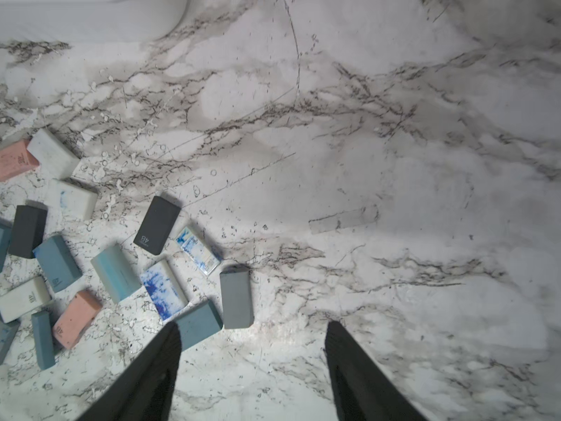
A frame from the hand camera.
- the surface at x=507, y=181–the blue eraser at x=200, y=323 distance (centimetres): 28.0
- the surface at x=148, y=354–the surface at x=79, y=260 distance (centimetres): 20.4
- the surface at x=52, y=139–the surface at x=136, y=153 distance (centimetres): 8.3
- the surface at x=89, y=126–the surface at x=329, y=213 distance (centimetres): 24.1
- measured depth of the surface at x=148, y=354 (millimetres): 72
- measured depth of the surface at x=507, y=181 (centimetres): 21.5
